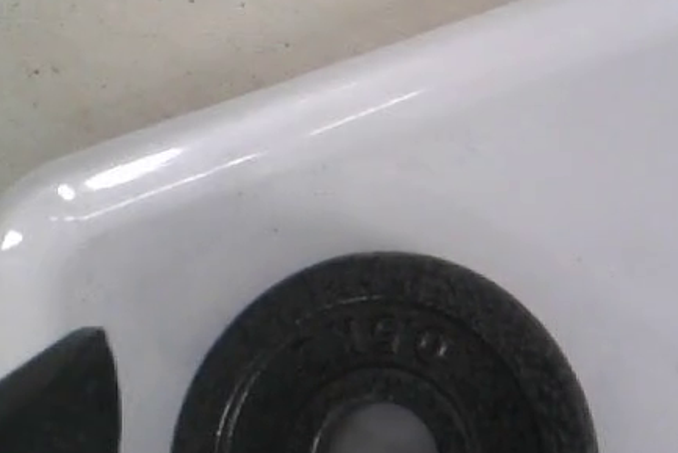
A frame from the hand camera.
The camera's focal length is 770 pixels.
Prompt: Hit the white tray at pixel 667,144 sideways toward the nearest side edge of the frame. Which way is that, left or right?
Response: right

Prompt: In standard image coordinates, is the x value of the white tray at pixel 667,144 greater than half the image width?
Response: yes

